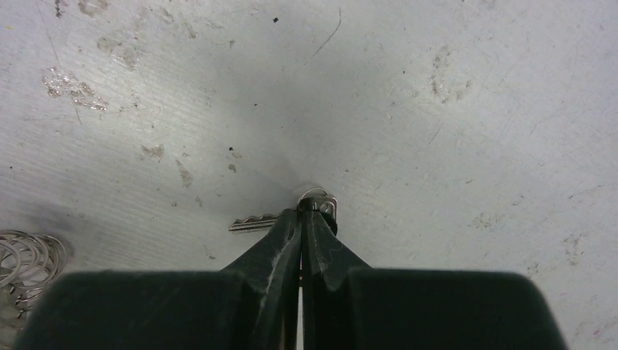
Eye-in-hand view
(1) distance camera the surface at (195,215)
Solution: About 14.8 cm
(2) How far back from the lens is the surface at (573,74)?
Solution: About 14.9 cm
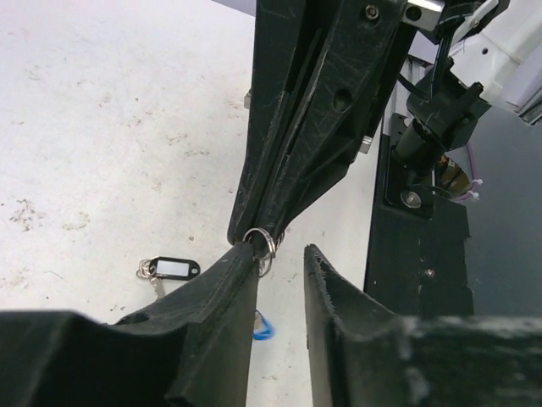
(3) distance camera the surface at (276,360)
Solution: About 33.5 cm
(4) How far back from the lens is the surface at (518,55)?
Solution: About 37.0 cm
